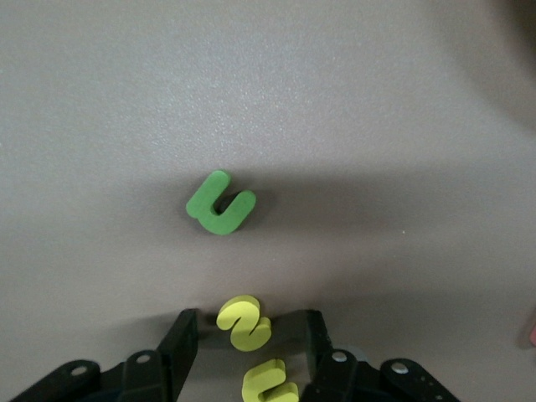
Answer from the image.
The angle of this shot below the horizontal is 82 deg.
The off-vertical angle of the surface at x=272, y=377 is 88 deg.
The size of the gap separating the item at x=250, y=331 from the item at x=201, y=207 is 3.0cm.
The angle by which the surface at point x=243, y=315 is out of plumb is 85 deg.
